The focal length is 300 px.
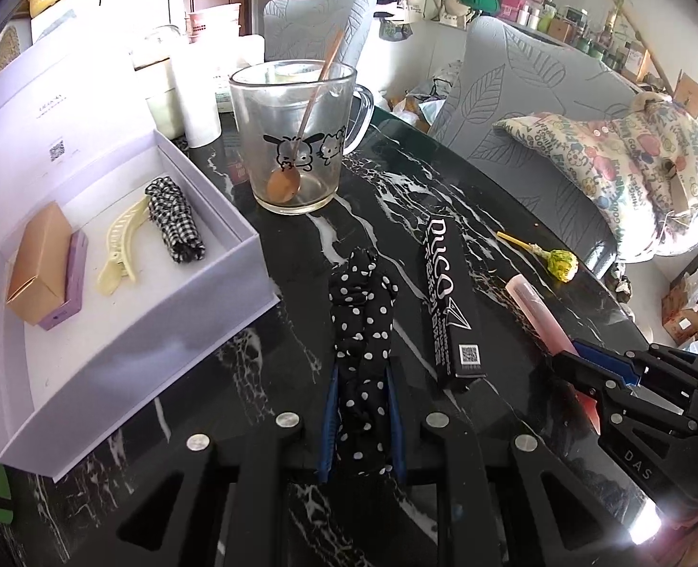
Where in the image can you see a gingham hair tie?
(174, 222)

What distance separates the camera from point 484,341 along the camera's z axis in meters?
0.173

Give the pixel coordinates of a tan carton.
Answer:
(40,261)

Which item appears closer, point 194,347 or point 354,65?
point 194,347

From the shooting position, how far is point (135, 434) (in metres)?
0.121

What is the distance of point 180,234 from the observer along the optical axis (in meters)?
0.176

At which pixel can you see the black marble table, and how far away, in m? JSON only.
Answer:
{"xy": [370, 232], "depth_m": 0.222}

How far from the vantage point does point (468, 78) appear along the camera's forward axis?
400mm

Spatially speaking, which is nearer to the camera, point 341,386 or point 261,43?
point 341,386

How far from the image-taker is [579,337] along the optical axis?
176mm

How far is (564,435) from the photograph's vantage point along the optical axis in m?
0.133

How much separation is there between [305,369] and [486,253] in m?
0.165

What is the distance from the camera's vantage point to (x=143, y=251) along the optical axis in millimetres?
194

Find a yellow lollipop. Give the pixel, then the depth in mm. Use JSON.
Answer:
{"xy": [559, 263], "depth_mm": 196}

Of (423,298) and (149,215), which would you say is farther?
(149,215)

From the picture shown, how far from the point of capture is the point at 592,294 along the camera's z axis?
20.3 cm

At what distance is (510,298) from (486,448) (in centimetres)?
15.5

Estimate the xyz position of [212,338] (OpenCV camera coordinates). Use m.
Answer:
(-0.078, 0.031, 0.152)

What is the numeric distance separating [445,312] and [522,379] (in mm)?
74

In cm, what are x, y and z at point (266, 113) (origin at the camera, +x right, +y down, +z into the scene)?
(-5.0, -10.1, 14.9)

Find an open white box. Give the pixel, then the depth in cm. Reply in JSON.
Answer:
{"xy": [246, 270], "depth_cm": 14.2}

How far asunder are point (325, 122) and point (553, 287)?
0.217 meters

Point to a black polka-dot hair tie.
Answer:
(360, 299)
